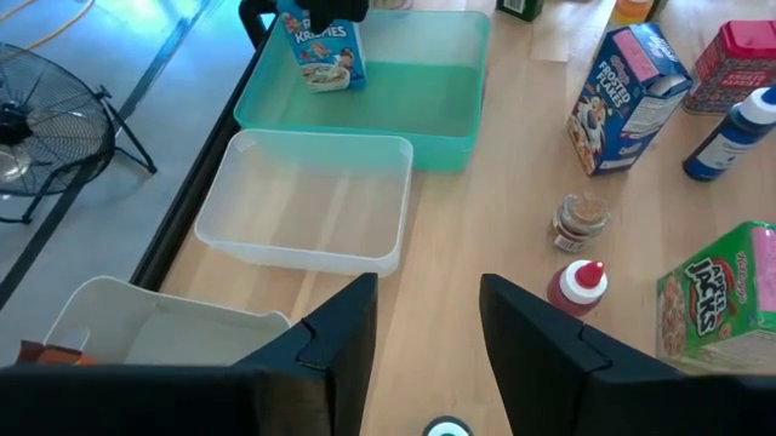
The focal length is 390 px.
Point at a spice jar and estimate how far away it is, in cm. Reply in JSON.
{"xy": [580, 218], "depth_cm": 32.7}
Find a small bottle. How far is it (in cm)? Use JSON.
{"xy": [577, 285], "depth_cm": 26.2}
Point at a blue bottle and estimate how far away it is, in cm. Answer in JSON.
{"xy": [747, 122], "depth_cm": 32.5}
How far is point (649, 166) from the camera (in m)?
0.405
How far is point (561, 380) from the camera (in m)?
0.064
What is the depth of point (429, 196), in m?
0.415
